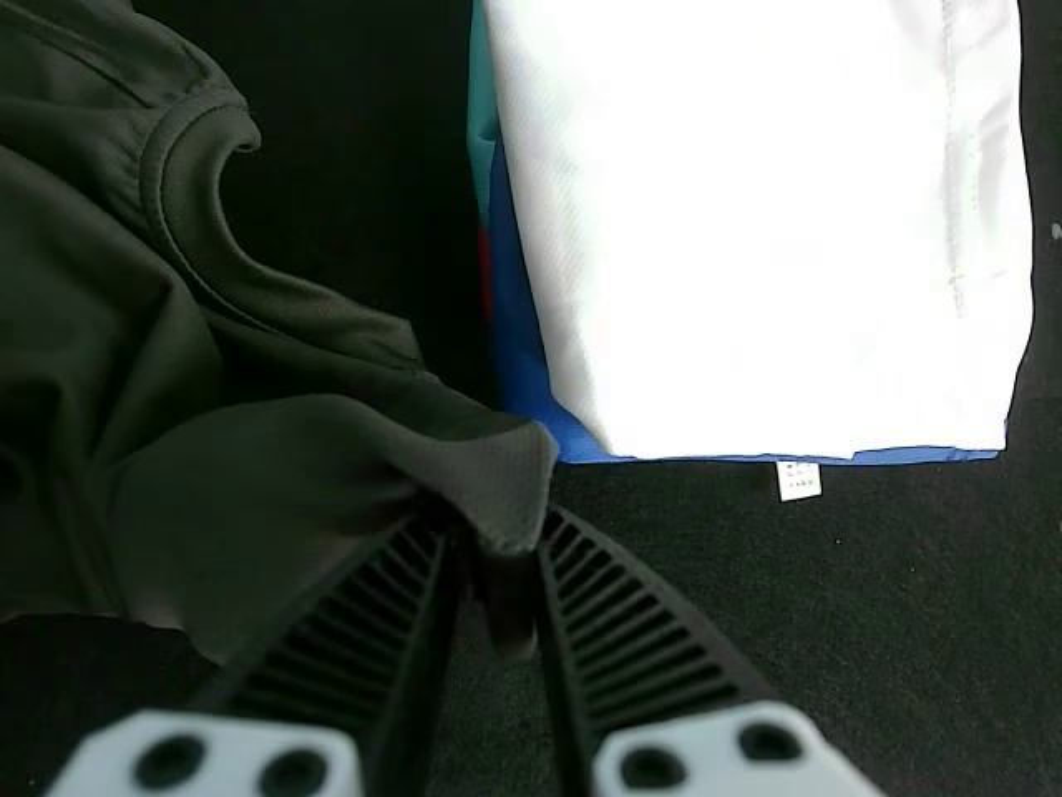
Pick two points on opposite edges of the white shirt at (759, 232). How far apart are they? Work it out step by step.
Actual size ≈ 15.8 cm
Edges: (490, 232), (1032, 232)
Size in pixels = 1032 - 490 = 542 px
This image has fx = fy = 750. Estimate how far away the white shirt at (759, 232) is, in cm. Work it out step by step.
Depth = focal length · actual size / size in pixels = 750 · 15.8 / 542 = 21.9 cm
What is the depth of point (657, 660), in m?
0.091
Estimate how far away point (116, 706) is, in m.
0.210
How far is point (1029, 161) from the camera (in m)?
0.349
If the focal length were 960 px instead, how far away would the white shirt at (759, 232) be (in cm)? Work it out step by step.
Depth = focal length · actual size / size in pixels = 960 · 15.8 / 542 = 28.0 cm
